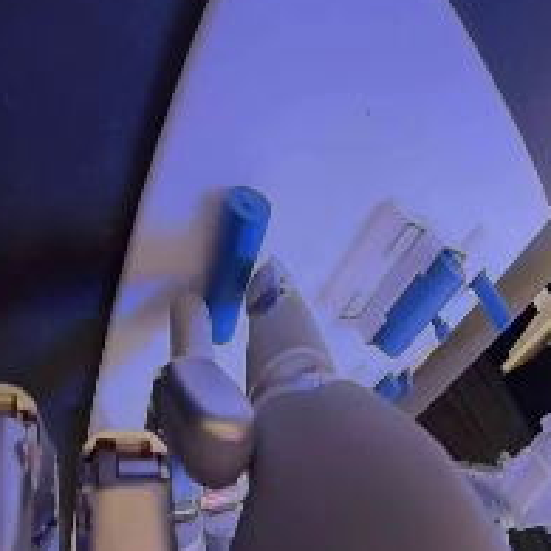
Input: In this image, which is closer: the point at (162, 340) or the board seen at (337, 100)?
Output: board seen at (337, 100)
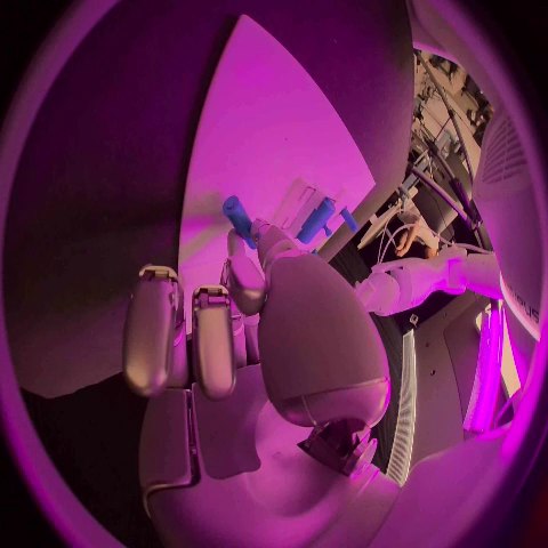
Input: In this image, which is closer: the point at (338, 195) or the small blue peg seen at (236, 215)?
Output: small blue peg seen at (236, 215)
